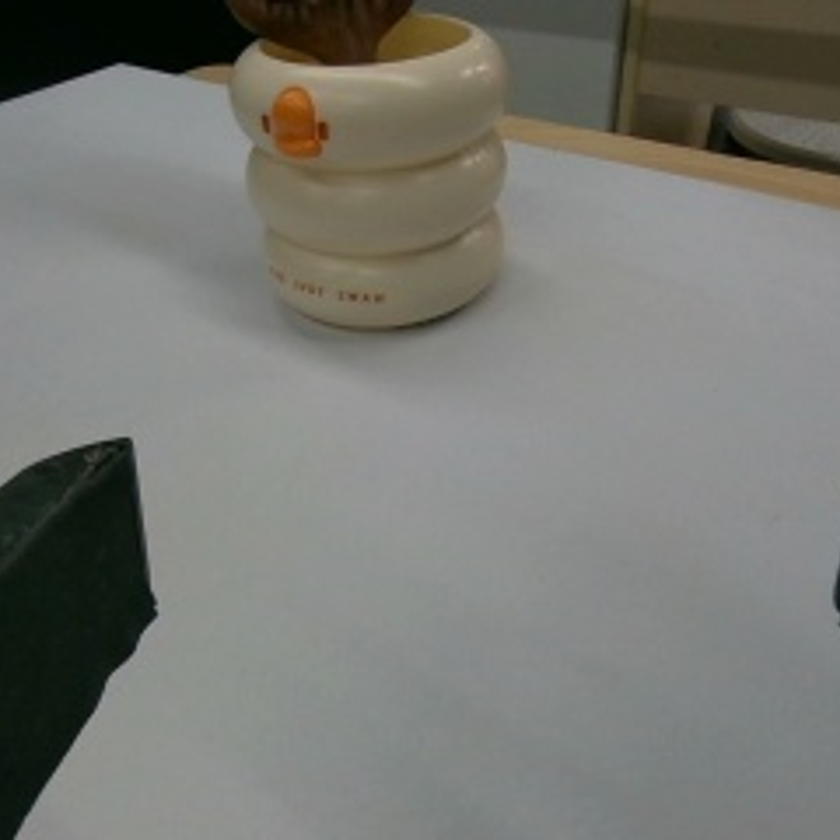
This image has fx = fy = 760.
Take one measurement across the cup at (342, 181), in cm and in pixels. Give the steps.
Real span ≈ 9.7 cm
Opposite edges: (252, 198), (503, 152)
Apparent span = sqrt((503 - 252)^2 + (198 - 152)^2) = 255 px
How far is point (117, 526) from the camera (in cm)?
8.3
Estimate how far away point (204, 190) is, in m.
0.426
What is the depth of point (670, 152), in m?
0.485
